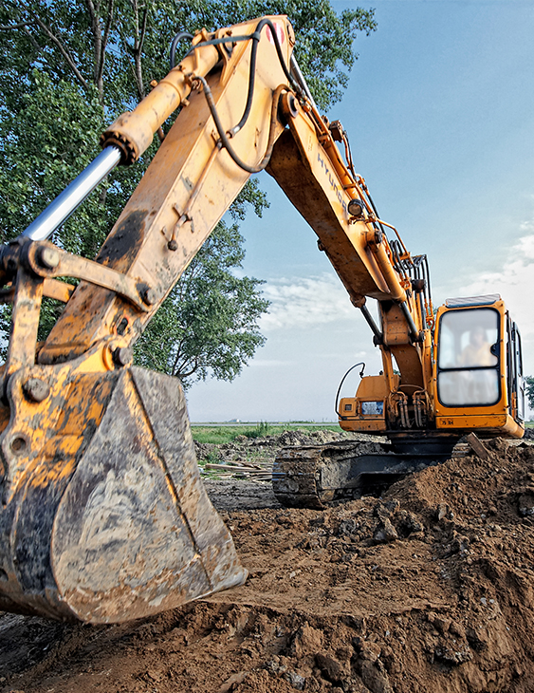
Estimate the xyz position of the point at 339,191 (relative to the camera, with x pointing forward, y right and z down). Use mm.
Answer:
(5203, 739, -1589)

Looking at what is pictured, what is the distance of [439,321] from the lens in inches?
280

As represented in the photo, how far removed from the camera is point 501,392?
6594mm

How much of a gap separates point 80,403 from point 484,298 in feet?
21.4

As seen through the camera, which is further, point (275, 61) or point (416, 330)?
point (416, 330)

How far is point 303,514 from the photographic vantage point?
5.85 metres

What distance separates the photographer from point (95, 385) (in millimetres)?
2131

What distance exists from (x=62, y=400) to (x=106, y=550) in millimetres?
626

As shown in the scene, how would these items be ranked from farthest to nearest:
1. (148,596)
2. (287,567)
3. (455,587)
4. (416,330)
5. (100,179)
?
(416,330) → (287,567) → (455,587) → (100,179) → (148,596)

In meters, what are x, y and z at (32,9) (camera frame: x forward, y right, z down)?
(12.51, -5.77, -8.31)

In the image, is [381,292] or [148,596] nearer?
[148,596]

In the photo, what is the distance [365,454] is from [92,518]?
19.5 ft

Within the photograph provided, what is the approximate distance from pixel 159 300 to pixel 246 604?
5.97 feet

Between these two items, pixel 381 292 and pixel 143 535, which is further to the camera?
pixel 381 292

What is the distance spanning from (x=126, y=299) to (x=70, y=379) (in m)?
0.56

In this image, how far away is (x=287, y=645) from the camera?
260 cm

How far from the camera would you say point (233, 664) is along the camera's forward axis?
2473mm

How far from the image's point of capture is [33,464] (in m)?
1.95

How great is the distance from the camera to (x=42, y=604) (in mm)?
1790

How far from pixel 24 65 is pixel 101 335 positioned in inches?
535

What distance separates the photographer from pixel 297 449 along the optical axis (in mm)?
7016

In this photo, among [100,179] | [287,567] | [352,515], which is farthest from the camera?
[352,515]

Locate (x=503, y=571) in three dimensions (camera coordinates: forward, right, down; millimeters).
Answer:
(3141, 1461, 1393)
